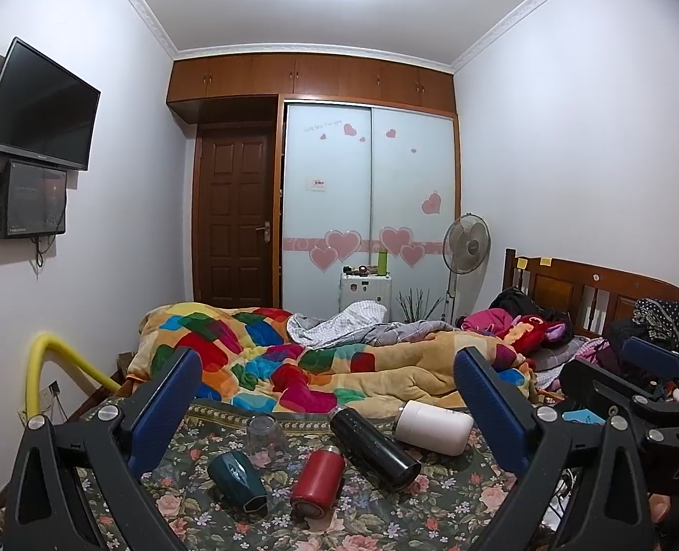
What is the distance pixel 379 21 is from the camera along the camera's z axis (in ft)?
5.221

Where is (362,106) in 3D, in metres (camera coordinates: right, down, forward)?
(0.203, -1.373, 2.176)

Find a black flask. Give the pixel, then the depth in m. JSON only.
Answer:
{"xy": [373, 447], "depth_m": 0.425}

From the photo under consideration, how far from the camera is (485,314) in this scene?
154.3cm

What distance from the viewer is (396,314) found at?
2435 millimetres

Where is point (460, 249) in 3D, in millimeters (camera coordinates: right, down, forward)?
(816, -168, 1912)

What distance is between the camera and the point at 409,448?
1.586ft

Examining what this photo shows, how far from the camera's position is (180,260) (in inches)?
104.66

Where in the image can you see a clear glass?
(265, 434)

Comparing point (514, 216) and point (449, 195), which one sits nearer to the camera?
point (514, 216)

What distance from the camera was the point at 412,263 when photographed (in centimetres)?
242.7

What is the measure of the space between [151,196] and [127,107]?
773 mm

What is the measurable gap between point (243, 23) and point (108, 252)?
1.884m

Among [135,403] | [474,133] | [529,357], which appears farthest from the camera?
[474,133]

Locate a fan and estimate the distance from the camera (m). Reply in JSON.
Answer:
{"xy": [467, 248], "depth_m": 1.916}

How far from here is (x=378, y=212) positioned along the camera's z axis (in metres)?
2.342

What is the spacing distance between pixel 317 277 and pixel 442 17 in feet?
7.326

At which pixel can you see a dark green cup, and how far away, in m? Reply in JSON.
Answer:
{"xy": [237, 482], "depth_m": 0.334}

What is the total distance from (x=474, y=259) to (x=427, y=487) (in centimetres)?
180.6

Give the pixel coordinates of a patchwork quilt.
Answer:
(302, 364)

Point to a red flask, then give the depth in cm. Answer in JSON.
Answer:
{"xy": [318, 482], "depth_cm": 35.1}

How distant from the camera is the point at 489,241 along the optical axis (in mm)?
1975

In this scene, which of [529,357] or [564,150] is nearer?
[529,357]
